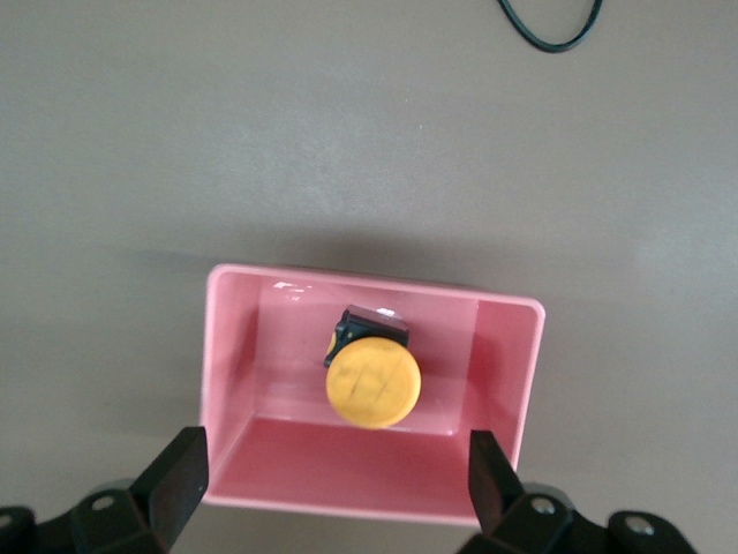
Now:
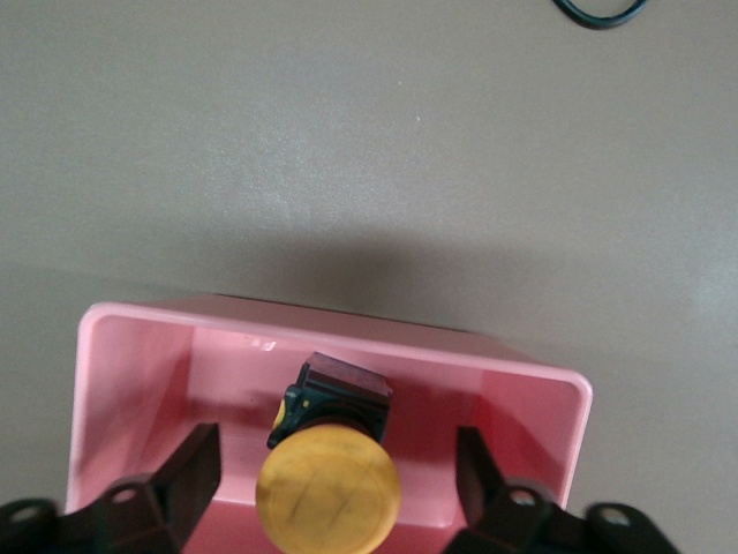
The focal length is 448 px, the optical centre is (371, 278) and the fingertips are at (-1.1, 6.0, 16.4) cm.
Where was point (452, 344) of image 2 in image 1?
[449, 287]
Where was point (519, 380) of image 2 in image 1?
[495, 308]
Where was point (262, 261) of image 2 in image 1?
[308, 239]
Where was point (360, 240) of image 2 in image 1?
[380, 220]
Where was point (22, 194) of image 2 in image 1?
[130, 194]
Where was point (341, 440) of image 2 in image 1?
[380, 345]
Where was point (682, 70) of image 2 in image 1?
[619, 81]
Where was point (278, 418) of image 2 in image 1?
[330, 346]
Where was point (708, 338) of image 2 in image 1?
[648, 284]
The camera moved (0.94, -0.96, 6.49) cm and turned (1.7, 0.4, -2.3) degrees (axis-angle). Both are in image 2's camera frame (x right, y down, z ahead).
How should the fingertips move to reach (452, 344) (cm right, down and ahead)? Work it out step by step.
In image 1: (449, 287)
Lens distortion: small
Without the rotation = (449, 287) rotated by (-1.7, -0.4, 2.3) degrees = (445, 303)
Parallax in y = 303 - 344 = -41 px
Pixels from centre = 303 - 278 = 25 px
Depth = (focal length * move down - pixels from centre * move ahead) / parallax = (448 * (-0.96) - 25 * 6.49) / (-41) = (-430.08 - 162.25) / (-41) = -592.33 / (-41) = 14.4 cm
Right of the camera = (x - centre x) * depth / focal length = (452 - 371) * 14.4 / 448 = 2.6 cm
Down from the camera = (y - centre y) * depth / focal length = (344 - 278) * 14.4 / 448 = 2.1 cm
Offset = (right, down, depth) - fingertips = (2.6, 2.1, 14.4) - (-1.1, 6.0, 16.4) = (3.7, -3.9, -2.0) cm
Would closing now pinch that exact spot? no
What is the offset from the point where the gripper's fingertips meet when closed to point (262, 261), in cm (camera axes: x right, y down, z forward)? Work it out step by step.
In image 1: (308, 239)
Lens distortion: small
Without the rotation = (308, 239) rotated by (-1.7, -0.4, 2.3) degrees = (306, 250)
Parallax in x = 306 - 262 = 44 px
Pixels from centre = 306 - 371 = -65 px
Depth = (focal length * move right - pixels from centre * move ahead) / parallax = (448 * 0.94 - (-65) * 6.49) / 44 = (421.12 - (-421.85)) / 44 = 842.97 / 44 = 19.2 cm
Right of the camera = (x - centre x) * depth / focal length = (262 - 371) * 19.2 / 448 = -4.7 cm
Down from the camera = (y - centre y) * depth / focal length = (261 - 278) * 19.2 / 448 = -0.7 cm
Offset = (right, down, depth) - fingertips = (-4.7, -0.7, 19.2) - (-1.1, 6.0, 16.4) = (-3.6, -6.7, 2.8) cm
Would closing now pinch that exact spot? no
